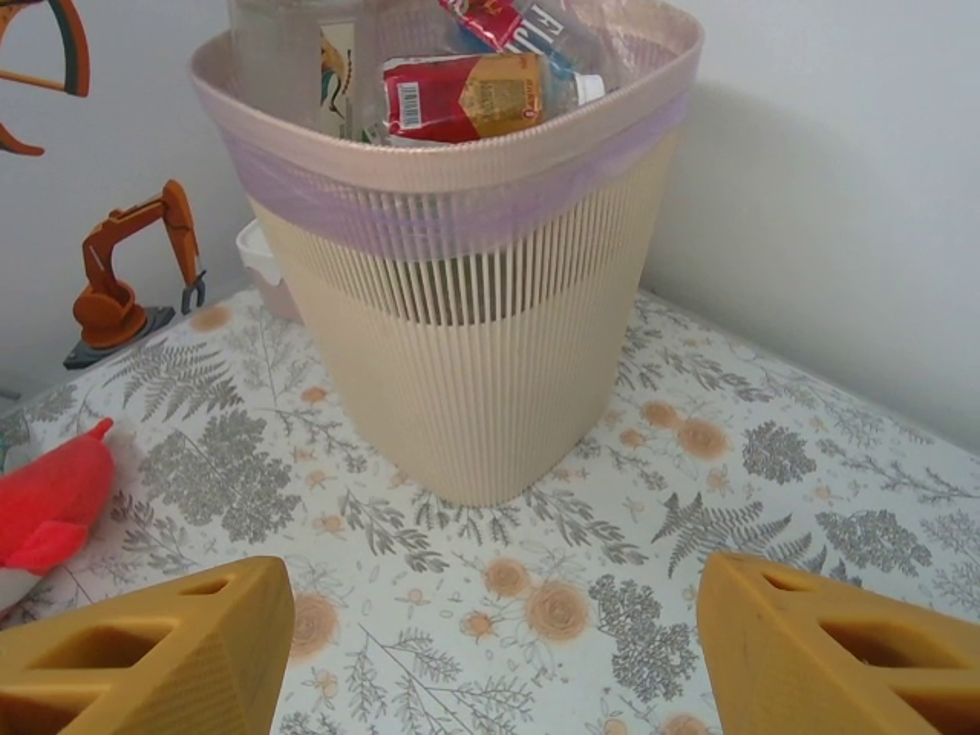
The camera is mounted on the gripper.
### How far should you strafe to line up with the bin located at 464,276?
Left by 1.4cm

### How far ahead of the fingertips is the bin located at 464,276, measured along the gripper's pointing direction?
About 21.1cm

